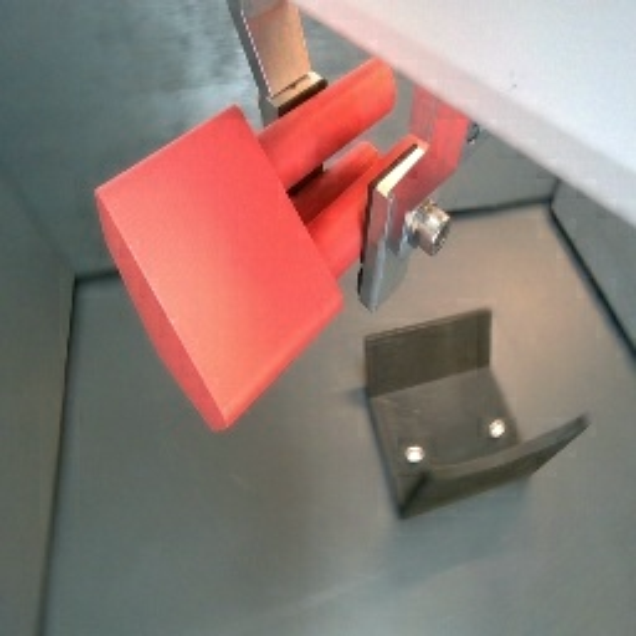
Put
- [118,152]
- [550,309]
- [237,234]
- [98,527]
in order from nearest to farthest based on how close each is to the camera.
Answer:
[237,234] < [98,527] < [118,152] < [550,309]

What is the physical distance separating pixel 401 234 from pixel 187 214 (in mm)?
68

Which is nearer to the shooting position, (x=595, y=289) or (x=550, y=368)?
(x=550, y=368)

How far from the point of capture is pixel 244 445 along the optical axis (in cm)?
31.4

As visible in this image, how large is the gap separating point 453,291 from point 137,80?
1.118 ft

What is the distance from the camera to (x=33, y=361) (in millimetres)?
303

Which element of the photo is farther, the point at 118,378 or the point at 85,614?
the point at 118,378

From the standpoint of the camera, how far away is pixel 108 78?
349 millimetres

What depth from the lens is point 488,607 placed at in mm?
274

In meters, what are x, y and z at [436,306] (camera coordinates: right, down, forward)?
(0.126, -0.010, 0.390)

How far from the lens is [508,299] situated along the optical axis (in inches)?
15.75

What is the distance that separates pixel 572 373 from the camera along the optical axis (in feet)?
1.20

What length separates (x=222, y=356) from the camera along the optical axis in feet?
0.33

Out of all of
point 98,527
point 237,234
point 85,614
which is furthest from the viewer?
point 98,527

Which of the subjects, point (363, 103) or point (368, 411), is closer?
point (363, 103)

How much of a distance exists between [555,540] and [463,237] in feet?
0.79

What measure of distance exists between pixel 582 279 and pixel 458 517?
0.26 meters

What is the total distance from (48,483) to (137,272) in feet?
0.82

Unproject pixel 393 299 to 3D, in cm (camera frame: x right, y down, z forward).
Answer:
(8.3, -1.6, 39.0)

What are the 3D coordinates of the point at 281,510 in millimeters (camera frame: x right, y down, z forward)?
(-22, 108, 294)

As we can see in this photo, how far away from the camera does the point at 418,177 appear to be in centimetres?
12.4

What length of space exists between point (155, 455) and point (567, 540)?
12.80 inches

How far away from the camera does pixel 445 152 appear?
0.12 meters
